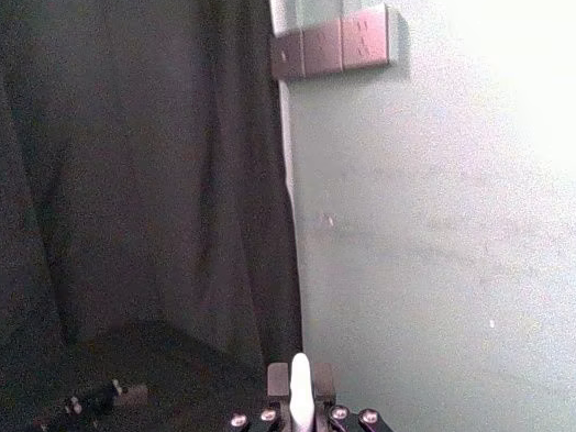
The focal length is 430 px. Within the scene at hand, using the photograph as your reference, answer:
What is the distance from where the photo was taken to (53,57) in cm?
70.4

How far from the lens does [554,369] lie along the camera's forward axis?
0.685 metres

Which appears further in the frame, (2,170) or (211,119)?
(211,119)

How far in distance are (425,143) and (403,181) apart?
0.260 feet

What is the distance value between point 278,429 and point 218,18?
857 millimetres

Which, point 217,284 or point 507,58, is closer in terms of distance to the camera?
point 507,58

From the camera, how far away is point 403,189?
79.2 centimetres

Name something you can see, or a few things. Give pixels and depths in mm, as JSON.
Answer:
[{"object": "white handle", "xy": [298, 402], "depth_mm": 140}]

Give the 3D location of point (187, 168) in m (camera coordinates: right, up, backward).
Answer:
(-0.205, 0.096, -0.874)

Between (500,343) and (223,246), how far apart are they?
555 mm

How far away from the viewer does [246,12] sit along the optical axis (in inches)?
33.96

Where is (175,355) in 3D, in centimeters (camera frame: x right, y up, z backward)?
(-19.8, -24.5, -75.2)

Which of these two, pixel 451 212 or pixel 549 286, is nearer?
pixel 549 286

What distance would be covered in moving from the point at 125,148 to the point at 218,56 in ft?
0.856

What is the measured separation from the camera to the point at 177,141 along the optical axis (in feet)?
2.796

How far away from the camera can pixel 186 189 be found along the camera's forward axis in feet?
2.892

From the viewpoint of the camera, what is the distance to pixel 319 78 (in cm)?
86.3

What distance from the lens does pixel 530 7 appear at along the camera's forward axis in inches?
24.16
